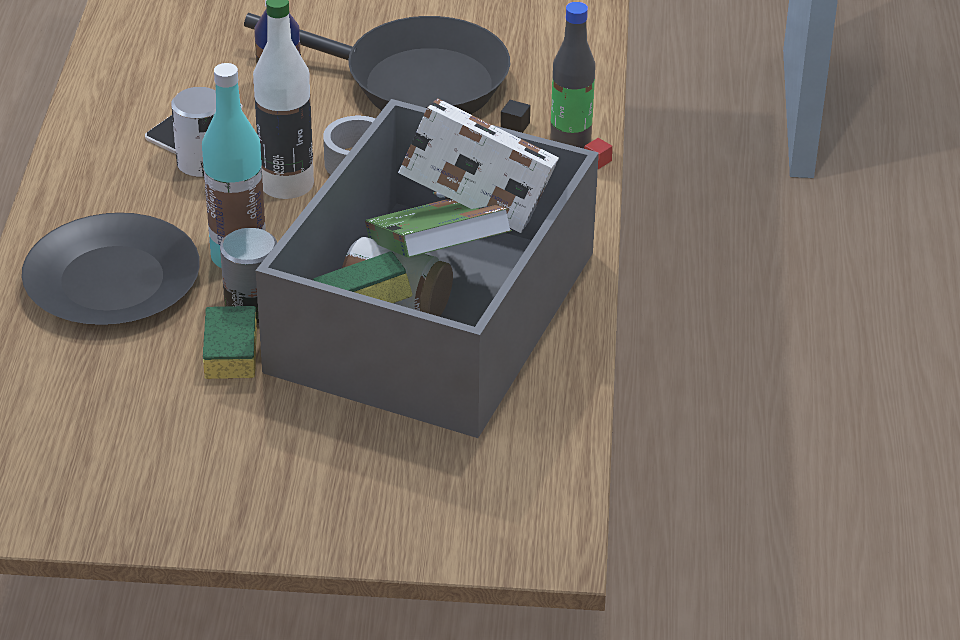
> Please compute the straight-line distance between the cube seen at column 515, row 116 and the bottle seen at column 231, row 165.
0.52 m
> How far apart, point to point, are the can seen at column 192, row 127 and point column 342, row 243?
0.31 m
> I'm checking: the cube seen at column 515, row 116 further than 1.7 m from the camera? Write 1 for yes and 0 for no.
1
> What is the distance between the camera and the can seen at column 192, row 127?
3.20 m
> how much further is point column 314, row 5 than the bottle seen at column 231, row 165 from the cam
0.61 m
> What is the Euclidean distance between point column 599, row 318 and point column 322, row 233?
0.38 m
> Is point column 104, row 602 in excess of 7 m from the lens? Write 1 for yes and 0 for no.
0
